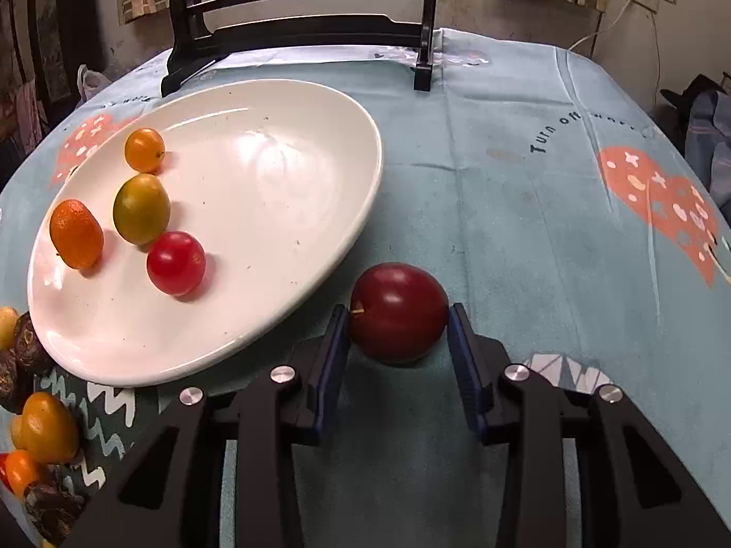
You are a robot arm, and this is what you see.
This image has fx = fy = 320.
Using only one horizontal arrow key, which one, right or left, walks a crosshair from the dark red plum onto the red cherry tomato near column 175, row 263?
Left
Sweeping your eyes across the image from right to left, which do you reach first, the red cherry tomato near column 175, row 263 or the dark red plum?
The dark red plum
